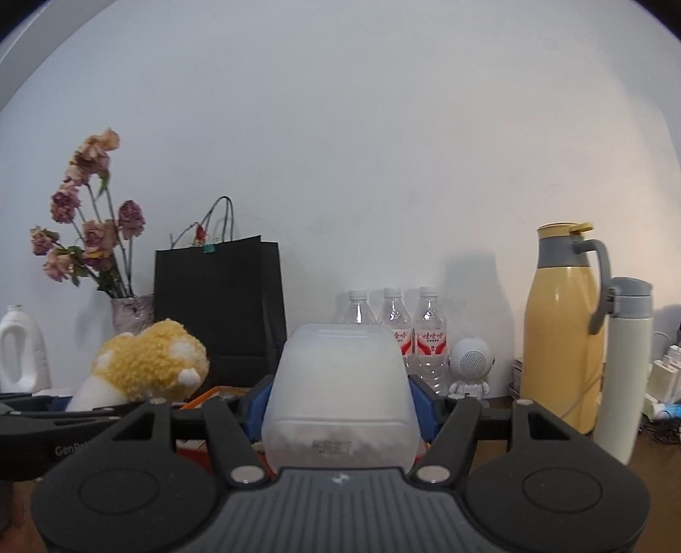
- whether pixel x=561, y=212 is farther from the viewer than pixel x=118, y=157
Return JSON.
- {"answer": false}
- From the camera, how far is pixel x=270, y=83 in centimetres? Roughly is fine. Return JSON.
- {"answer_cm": 60}
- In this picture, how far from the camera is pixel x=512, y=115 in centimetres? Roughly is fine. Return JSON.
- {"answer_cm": 53}
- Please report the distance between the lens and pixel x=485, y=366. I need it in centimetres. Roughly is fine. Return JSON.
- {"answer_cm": 51}
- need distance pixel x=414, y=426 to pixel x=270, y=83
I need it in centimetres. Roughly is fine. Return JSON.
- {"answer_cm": 78}
